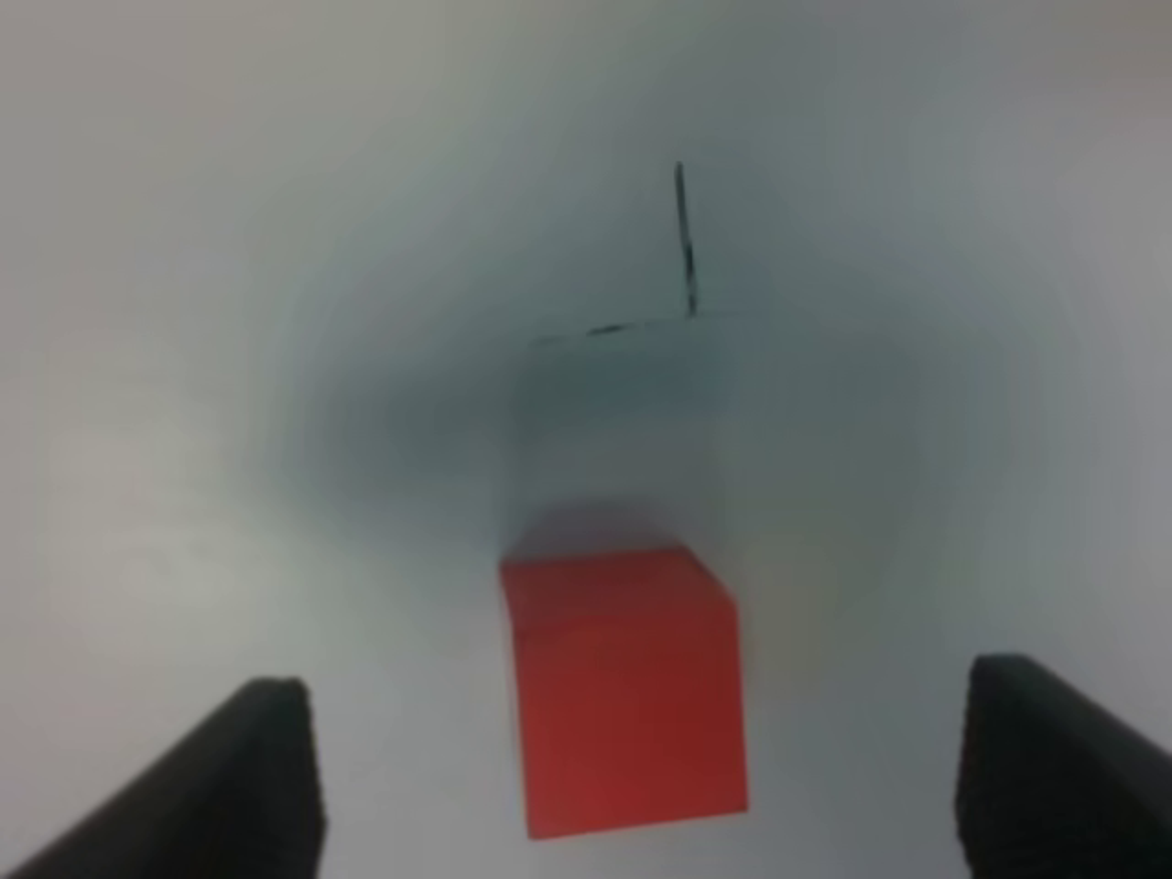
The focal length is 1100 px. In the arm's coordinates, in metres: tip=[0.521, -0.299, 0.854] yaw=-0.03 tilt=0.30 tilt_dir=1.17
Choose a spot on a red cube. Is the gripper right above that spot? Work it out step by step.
Red cube: pixel (629, 685)
Where the gripper would land: (545, 534)
Gap right in the image ≈ 0.012 m
Gap up in the image ≈ -0.020 m
Image right, in the arm's axes = (cos(yaw), sin(yaw)) = (cos(-0.03), sin(-0.03)) = (1.000, -0.030)
Image up, in the arm's axes = (-sin(yaw), cos(yaw)) = (0.030, 1.000)
Move = gap right × image right + gap up × image up = 0.012 × (1.000, -0.030) + (-0.020) × (0.030, 1.000) = (0.011, -0.020) m
New position = tip + move = (0.521, -0.299) + (0.011, -0.020) = (0.532, -0.319) m
Length of the move = √(0.011² + (-0.020)²) = 0.023 m
Lined up (within 0.02 m)? 0.023 ≥ 0.02, so no
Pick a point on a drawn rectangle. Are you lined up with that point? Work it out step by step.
Drawn rectangle: pixel (685, 303)
Where the gripper would land: (545, 534)
Gap right in the image ≈ 0.030 m
Gap up in the image ≈ 0.048 m
Image right, in the arm's axes = (cos(yaw), sin(yaw)) = (cos(-0.03), sin(-0.03)) = (1.000, -0.030)
Image up, in the arm's axes = (-sin(yaw), cos(yaw)) = (0.030, 1.000)
Move = gap right × image right + gap up × image up = 0.030 × (1.000, -0.030) + 0.048 × (0.030, 1.000) = (0.031, 0.047) m
New position = tip + move = (0.521, -0.299) + (0.031, 0.047) = (0.552, -0.252) m
Length of the move = √(0.031² + 0.047²) = 0.056 m
Lined up (within 0.02 m)? 0.056 ≥ 0.02, so no
